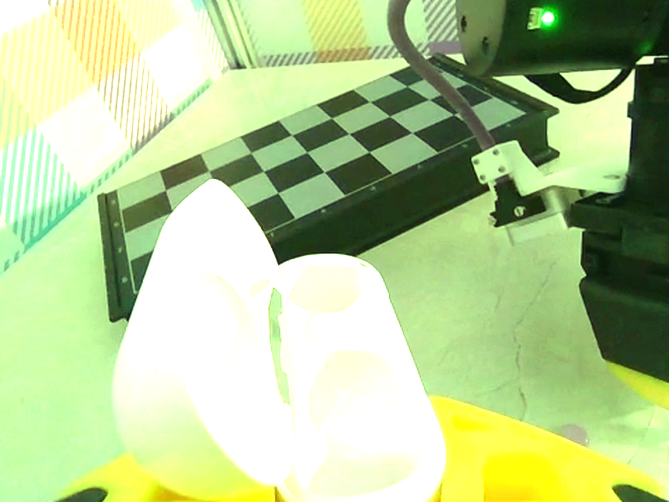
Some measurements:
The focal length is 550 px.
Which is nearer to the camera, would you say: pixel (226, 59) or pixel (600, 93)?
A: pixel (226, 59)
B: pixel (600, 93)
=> B
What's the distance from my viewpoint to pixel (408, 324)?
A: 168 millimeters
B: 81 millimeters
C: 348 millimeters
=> C
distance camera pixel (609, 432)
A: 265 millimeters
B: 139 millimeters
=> A
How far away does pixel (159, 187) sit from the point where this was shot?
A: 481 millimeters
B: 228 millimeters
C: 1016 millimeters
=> A
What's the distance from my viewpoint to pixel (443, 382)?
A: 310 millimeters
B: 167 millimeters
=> A
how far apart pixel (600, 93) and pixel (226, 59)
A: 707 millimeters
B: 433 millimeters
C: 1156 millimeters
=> A
